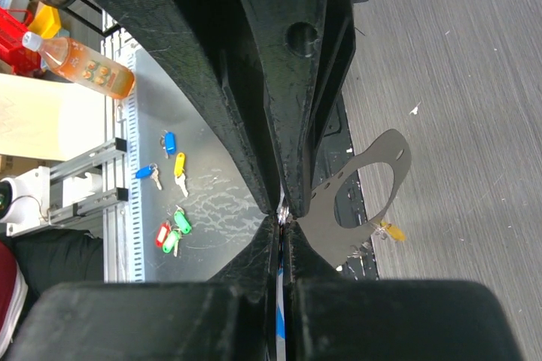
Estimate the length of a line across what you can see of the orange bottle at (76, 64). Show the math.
Actual span ≈ 7.4 cm
Opposite edges: (69, 80), (85, 47)
Apparent span = sqrt((85 - 69)^2 + (80 - 47)^2) = 37 px
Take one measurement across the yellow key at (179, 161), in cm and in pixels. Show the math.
Actual span ≈ 5.1 cm
Opposite edges: (177, 177), (181, 152)
Apparent span = sqrt((181 - 177)^2 + (177 - 152)^2) = 25 px
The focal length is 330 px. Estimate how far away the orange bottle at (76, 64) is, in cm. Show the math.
Distance = focal length * actual span / apparent span = 330 * 7.4 / 37 = 66.0 cm
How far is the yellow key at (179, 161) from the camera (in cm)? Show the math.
Distance = focal length * actual span / apparent span = 330 * 5.1 / 25 = 67.3 cm
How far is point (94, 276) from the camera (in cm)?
74.1
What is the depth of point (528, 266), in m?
0.387
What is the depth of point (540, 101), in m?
0.404
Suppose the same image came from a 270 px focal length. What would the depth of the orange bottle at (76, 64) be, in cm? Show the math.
Distance = focal length * actual span / apparent span = 270 * 7.4 / 37 = 54.0 cm
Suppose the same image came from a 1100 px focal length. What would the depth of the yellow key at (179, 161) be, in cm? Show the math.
Distance = focal length * actual span / apparent span = 1100 * 5.1 / 25 = 224.4 cm
